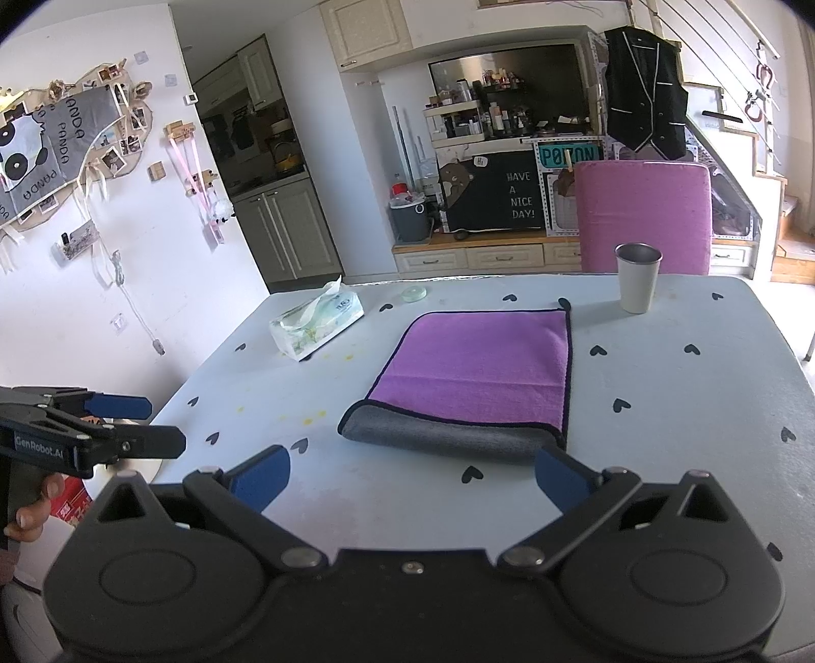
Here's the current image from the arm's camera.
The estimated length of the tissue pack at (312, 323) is 19.2 centimeters.
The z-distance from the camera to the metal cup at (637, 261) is 56.4 centimeters.
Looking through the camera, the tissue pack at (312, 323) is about 70.8 centimeters away.
